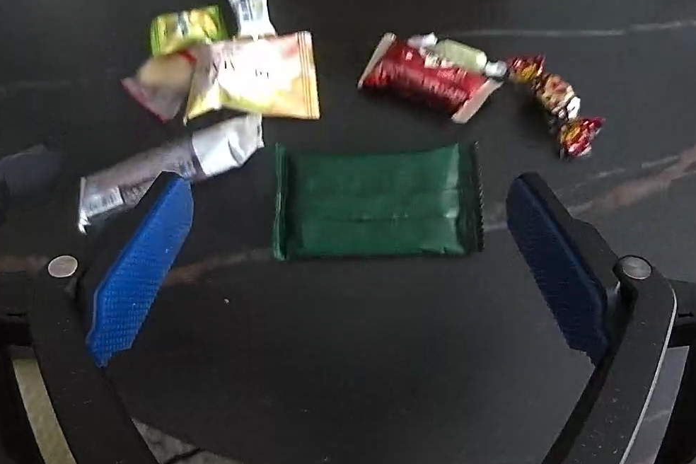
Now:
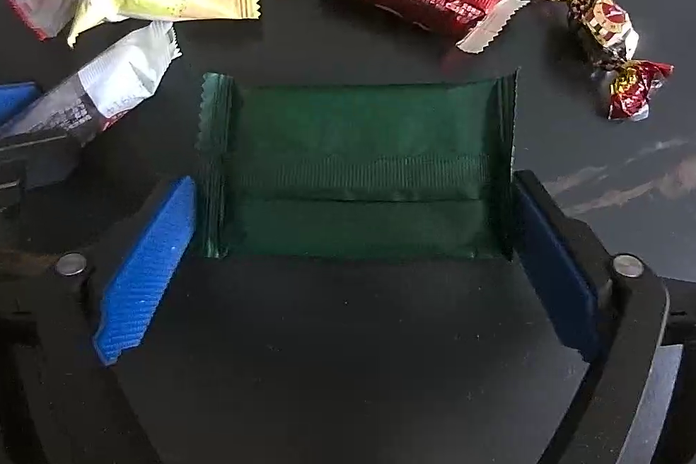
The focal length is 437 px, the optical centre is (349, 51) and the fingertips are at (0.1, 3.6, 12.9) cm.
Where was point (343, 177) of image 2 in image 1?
[361, 206]
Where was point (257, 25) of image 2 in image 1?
[317, 119]
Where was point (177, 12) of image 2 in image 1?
[266, 110]
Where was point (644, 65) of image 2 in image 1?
[584, 120]
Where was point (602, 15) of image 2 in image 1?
[551, 89]
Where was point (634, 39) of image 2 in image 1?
[577, 103]
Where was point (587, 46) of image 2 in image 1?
[544, 111]
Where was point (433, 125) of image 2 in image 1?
[419, 174]
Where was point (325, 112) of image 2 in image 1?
[349, 167]
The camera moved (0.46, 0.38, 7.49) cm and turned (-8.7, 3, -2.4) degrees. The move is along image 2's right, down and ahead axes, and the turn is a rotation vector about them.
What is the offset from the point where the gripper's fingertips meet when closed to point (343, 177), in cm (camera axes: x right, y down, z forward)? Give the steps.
Same point in image 1: (361, 206)
Lens distortion: too large to triangulate
Depth: about 10.9 cm
Right of the camera = (x - centre x) * depth / focal length = (343 - 349) * 10.9 / 437 = -0.1 cm
Down from the camera = (y - centre y) * depth / focal length = (177 - 51) * 10.9 / 437 = 3.1 cm
Offset = (right, down, depth) - fingertips = (-0.1, 3.1, 10.9) - (0.1, 3.6, 12.9) = (-0.2, -0.5, -2.0) cm
Would the fingertips close on that exact spot? yes
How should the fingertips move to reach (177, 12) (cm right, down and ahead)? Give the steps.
Same point in image 1: (266, 110)
Lens distortion: too large to triangulate
Depth: about 13.4 cm
Right of the camera: about -5.6 cm
Down from the camera: about -1.3 cm
Offset = (right, down, depth) - fingertips = (-5.6, -1.3, 13.4) - (0.1, 3.6, 12.9) = (-5.7, -4.9, 0.5) cm
Would the fingertips close on that exact spot? no
